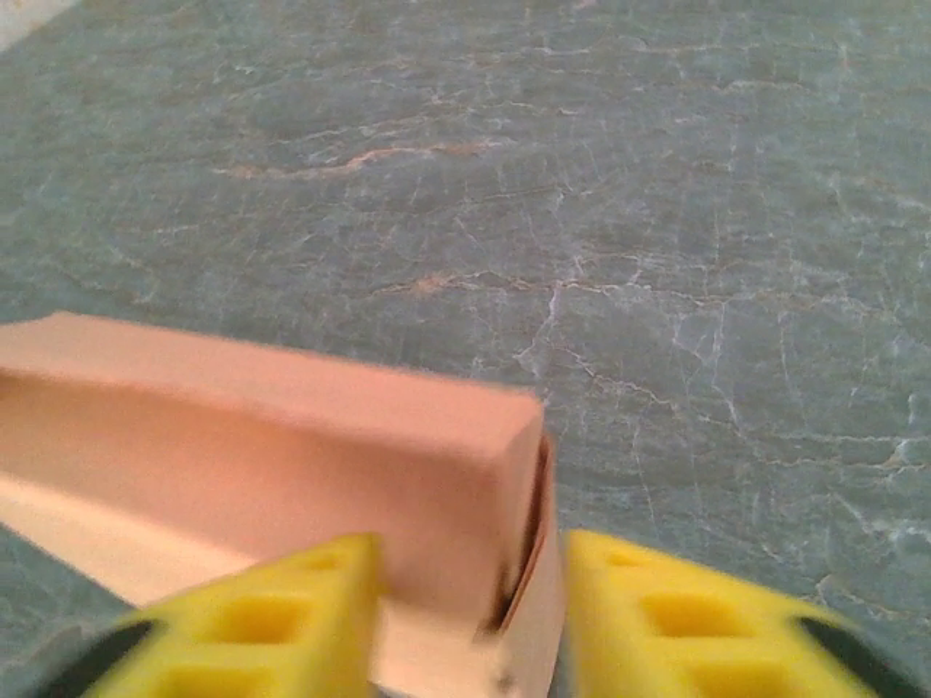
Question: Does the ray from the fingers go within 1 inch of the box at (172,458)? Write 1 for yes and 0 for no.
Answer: 0

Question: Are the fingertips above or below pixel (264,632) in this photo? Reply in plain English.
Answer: In the photo, the fingertips are above pixel (264,632).

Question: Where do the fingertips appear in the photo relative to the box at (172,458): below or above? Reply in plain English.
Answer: The fingertips appear below the box at (172,458) in the photo.

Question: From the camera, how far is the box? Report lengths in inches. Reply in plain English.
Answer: The distance between the lens and the box is 4.7 inches.

